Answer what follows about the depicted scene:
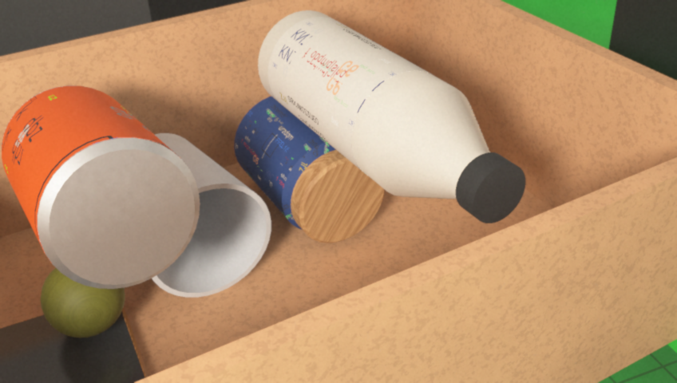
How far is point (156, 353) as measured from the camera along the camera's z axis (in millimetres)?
409

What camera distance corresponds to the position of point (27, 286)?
1.500ft

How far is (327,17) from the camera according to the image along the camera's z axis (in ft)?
1.533

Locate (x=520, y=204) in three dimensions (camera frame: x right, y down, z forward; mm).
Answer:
(123, 9, 510)

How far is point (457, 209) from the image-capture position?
1.666 feet

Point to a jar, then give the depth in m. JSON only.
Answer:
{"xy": [305, 174], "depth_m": 0.448}

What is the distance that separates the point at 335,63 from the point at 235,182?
8.6 centimetres

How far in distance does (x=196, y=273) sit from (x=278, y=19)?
18.7cm

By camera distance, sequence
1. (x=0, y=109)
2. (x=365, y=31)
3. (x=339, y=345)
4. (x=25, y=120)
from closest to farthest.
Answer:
(x=339, y=345) < (x=25, y=120) < (x=0, y=109) < (x=365, y=31)

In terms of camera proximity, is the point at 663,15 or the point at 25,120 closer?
the point at 25,120

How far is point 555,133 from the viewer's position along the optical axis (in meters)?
0.480

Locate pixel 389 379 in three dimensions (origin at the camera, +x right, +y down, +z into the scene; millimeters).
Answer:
(20, 73, 292)

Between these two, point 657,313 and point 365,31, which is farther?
point 365,31

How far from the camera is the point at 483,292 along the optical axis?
0.969 feet

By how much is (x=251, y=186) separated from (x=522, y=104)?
19.5 centimetres

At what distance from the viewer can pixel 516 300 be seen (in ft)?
1.018

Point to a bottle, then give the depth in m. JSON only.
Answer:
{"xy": [386, 116], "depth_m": 0.364}

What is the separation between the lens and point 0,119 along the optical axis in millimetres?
460
